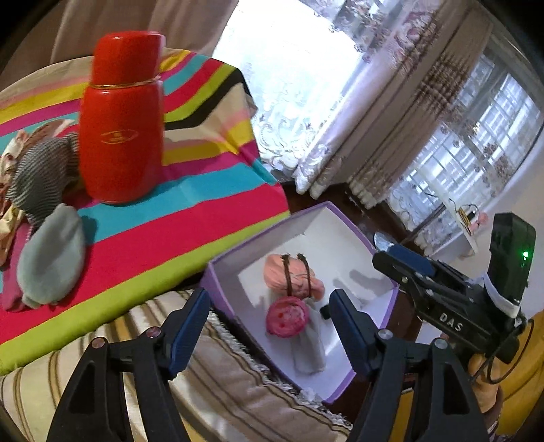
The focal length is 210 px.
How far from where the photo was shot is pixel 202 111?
42.0 centimetres

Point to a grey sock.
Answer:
[51, 258]

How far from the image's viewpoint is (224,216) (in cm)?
31.0

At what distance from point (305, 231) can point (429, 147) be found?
161.1cm

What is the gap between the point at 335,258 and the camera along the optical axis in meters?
0.474

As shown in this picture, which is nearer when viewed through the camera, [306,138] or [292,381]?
[292,381]

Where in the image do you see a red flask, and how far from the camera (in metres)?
(120, 136), 0.171 metres

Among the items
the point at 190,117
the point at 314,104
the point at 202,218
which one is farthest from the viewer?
the point at 314,104

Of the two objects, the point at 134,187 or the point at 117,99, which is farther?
the point at 134,187

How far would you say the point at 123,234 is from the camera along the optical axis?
227 millimetres

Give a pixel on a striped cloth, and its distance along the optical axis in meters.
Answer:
(190, 218), 0.285 meters

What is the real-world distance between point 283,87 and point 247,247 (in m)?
0.858

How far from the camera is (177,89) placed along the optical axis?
1.389 ft

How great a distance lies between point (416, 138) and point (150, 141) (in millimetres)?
1628

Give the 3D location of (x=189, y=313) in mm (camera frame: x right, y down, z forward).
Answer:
(-37, 37, 89)

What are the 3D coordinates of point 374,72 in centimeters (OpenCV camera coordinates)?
(53.2, -81.0, 71.1)

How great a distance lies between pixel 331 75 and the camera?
0.849m

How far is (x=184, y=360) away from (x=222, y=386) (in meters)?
0.088

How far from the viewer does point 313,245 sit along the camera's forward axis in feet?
1.625

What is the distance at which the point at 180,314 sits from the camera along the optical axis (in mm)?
87
